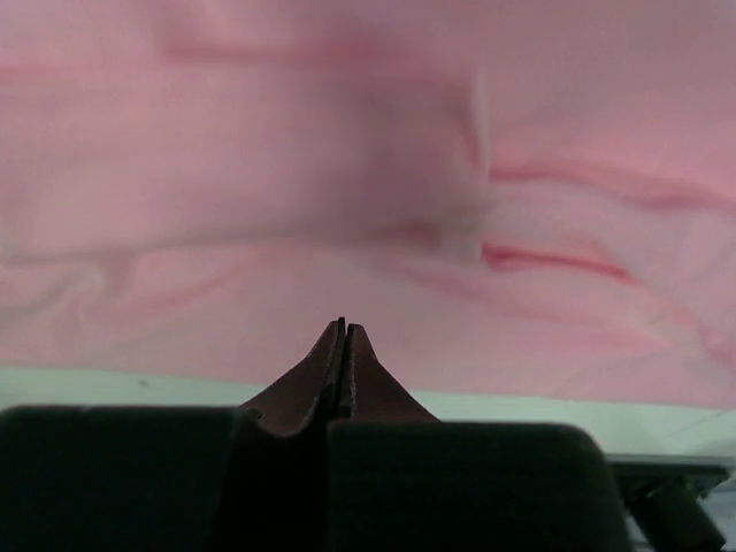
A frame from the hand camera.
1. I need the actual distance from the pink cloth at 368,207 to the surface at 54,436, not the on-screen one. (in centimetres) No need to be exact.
It comes to 15 centimetres.
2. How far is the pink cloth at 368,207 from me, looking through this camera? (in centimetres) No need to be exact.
The camera is 18 centimetres from the pink cloth at 368,207.
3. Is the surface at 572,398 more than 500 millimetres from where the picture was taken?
No.
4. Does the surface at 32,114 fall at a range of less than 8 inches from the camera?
Yes.
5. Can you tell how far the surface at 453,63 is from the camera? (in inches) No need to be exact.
Maybe 6 inches.
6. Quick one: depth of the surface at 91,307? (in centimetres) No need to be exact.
Approximately 18 centimetres.
